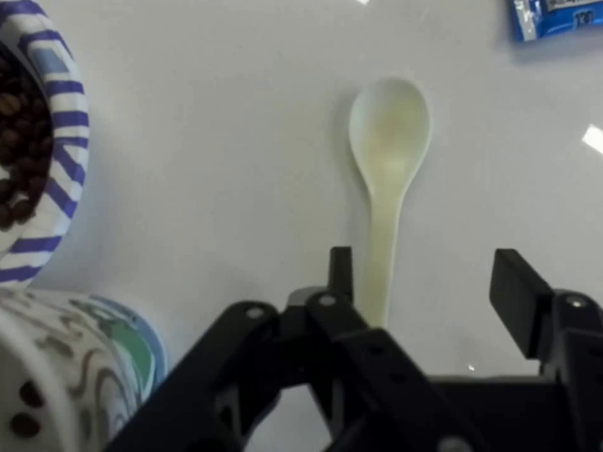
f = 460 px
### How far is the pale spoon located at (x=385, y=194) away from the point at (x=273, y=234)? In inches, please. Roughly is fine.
2 in

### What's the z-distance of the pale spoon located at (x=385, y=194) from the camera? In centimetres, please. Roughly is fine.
20 cm

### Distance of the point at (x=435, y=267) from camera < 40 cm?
yes

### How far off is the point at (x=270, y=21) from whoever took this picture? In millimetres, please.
210 mm

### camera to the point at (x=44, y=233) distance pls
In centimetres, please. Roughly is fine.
16 cm

